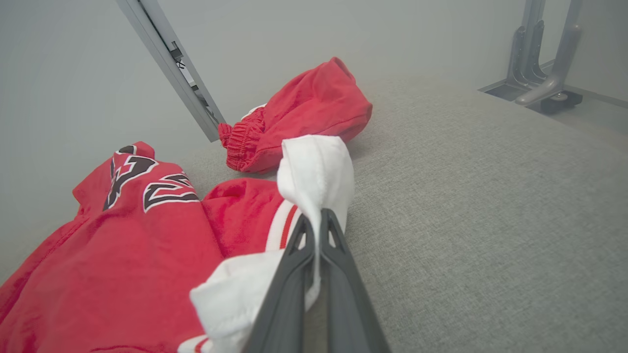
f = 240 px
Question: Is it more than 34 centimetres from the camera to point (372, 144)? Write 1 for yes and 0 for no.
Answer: 0

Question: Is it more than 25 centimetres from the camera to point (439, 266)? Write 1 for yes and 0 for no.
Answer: 0

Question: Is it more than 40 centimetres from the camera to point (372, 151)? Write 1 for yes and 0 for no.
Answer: 0

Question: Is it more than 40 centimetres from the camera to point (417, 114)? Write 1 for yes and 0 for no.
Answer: 0

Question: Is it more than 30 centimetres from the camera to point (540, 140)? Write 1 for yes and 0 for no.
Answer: 0

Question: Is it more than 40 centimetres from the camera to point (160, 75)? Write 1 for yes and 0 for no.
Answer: 1

